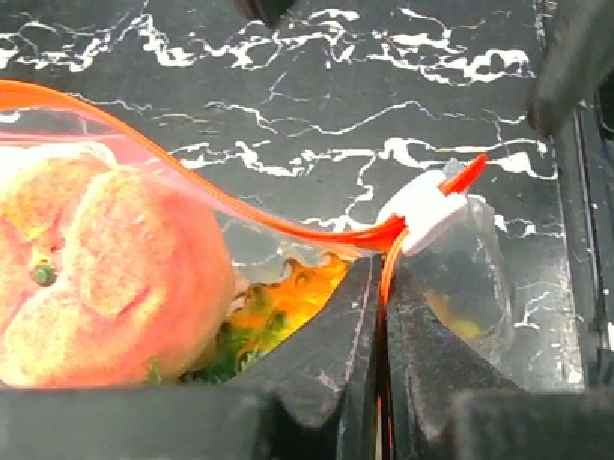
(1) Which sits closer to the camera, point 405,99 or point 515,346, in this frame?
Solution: point 515,346
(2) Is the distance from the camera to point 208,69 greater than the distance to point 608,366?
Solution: yes
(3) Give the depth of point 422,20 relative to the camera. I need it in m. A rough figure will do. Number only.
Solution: 0.45
